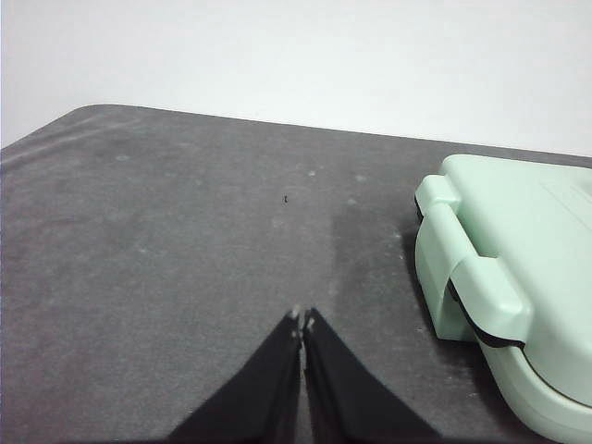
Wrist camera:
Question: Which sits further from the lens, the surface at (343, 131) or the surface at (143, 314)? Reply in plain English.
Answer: Between the surface at (143, 314) and the surface at (343, 131), the object deeper in the scene is the surface at (343, 131).

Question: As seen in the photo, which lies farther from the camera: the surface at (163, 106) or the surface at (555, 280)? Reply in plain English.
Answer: Measured from the camera, the farther of the surface at (163, 106) and the surface at (555, 280) is the surface at (163, 106).

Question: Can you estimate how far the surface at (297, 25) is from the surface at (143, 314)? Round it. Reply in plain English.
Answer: The actual distance between the surface at (143, 314) and the surface at (297, 25) is close to 50 centimetres.

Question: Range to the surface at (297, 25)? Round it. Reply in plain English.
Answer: The range from the camera to the surface at (297, 25) is 63 centimetres.

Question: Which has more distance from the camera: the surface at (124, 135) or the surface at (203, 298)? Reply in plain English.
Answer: Of the pair the surface at (203, 298) and the surface at (124, 135), the one farther out is the surface at (124, 135).

